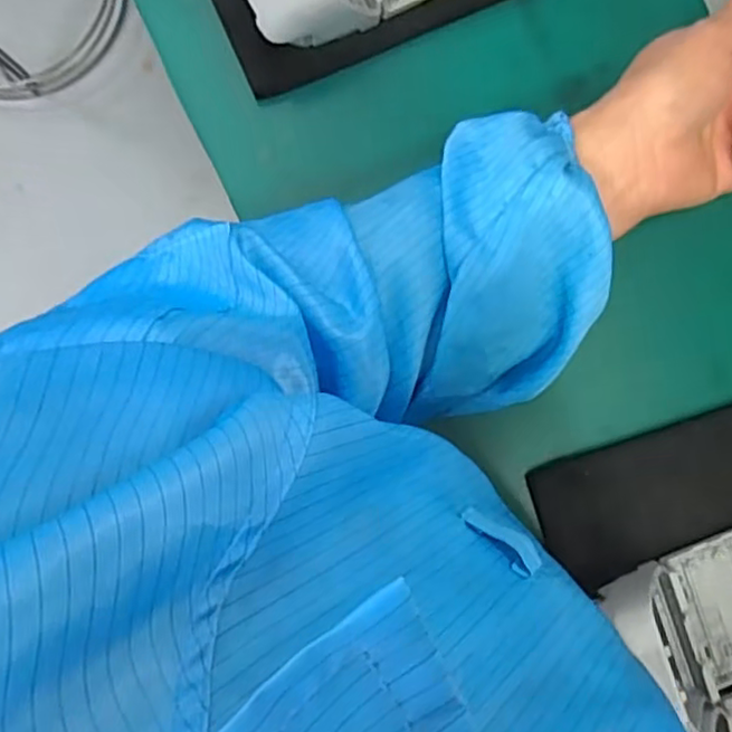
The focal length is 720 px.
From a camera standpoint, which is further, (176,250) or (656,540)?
(656,540)

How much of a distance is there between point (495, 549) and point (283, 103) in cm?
27.1

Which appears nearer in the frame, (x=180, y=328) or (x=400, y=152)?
(x=180, y=328)

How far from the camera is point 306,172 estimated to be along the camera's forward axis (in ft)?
1.356

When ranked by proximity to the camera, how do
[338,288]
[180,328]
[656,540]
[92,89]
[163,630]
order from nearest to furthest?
[163,630], [180,328], [338,288], [656,540], [92,89]

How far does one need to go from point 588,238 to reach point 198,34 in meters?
0.238

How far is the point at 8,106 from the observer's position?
1.087 meters

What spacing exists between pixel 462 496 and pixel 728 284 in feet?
0.778

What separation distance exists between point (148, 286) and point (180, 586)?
0.604ft

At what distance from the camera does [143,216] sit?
1.162 metres

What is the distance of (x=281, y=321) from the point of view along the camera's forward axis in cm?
29.2

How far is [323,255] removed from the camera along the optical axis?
328 mm

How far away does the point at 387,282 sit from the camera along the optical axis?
32.5 cm

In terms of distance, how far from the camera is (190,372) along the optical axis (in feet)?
0.767

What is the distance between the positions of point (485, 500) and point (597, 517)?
12.6 centimetres

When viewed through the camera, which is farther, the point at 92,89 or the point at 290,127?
the point at 92,89

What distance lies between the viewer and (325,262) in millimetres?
327

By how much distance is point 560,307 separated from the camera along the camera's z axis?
1.146 ft

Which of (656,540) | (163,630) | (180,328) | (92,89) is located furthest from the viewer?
(92,89)

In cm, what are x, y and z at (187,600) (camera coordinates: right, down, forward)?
(-4.2, 5.6, 17.3)

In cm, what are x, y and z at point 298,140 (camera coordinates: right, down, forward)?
(-3.6, -12.6, 40.9)

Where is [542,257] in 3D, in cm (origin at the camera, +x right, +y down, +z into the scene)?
(8.4, -5.1, 33.2)

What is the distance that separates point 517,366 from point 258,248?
0.145 metres
